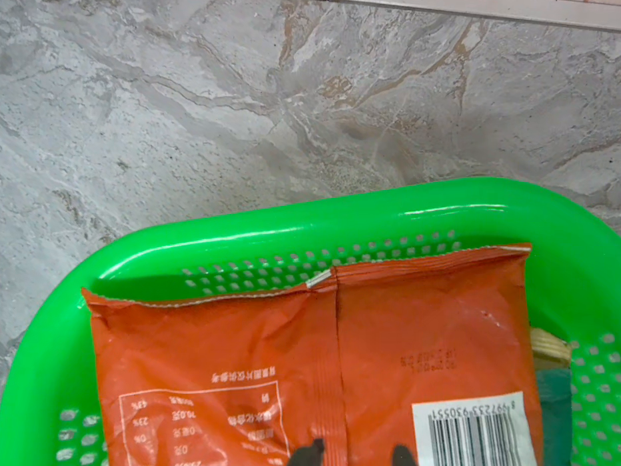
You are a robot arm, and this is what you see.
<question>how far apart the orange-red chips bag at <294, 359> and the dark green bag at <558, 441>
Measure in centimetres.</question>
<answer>~12.8 centimetres</answer>
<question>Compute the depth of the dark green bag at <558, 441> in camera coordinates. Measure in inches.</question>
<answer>Somewhere near 7.9 inches.</answer>
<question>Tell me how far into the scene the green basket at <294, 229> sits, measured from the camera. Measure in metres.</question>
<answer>That's 0.199 metres.</answer>
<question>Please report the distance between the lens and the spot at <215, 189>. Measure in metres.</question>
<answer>Roughly 0.318 metres from the viewpoint.</answer>
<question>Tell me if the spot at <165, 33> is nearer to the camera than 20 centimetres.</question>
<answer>no</answer>
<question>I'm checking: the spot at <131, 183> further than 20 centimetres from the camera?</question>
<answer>yes</answer>
